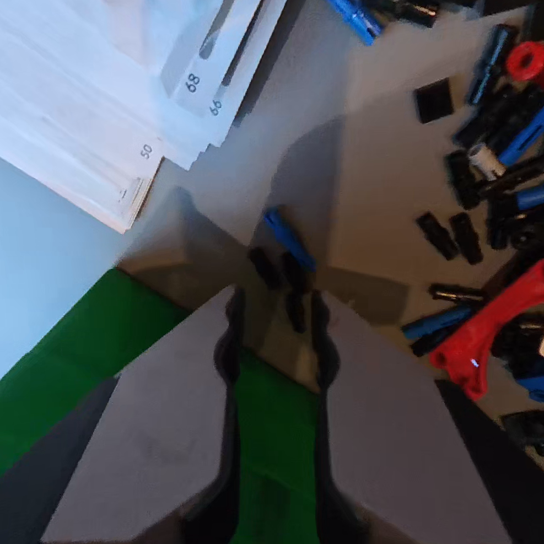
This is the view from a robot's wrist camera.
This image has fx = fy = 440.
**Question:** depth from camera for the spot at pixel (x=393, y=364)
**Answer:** That's 9.6 centimetres.

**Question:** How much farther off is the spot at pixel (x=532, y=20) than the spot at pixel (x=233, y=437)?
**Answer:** It's 2.5 centimetres farther away.

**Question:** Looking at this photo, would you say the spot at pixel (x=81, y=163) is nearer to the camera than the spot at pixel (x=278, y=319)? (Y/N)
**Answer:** Y

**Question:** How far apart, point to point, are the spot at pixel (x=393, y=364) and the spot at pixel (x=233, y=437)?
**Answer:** I'd say 4.0 centimetres.

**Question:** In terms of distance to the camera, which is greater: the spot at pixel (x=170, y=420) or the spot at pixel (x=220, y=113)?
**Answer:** It would be the spot at pixel (x=220, y=113).

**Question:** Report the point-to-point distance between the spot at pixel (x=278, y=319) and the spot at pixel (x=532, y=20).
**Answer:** 11.3 centimetres

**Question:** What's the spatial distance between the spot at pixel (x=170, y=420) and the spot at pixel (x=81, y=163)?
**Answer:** Around 9.3 centimetres.

